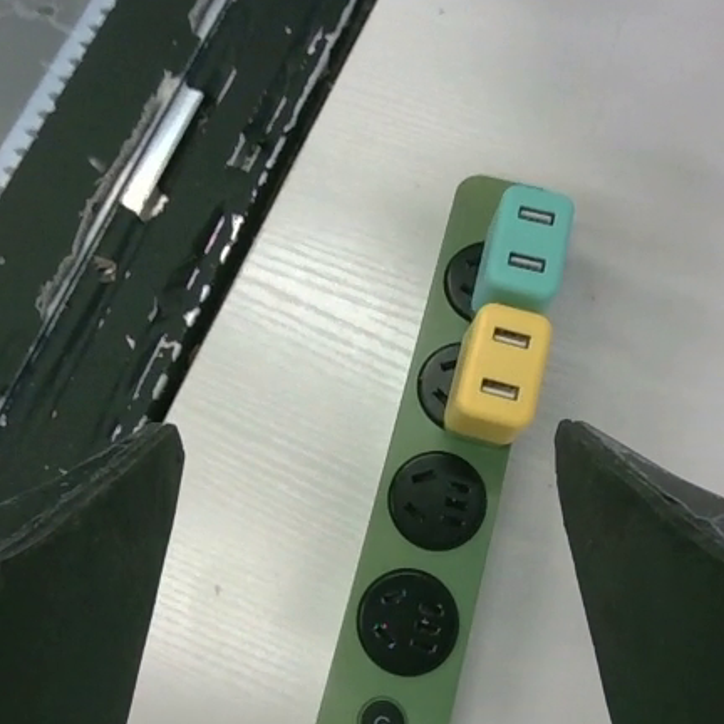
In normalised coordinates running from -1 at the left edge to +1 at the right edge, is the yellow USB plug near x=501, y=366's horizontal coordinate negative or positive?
Positive
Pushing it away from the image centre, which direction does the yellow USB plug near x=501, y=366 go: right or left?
Right
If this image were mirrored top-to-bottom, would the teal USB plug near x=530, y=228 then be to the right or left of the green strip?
Right
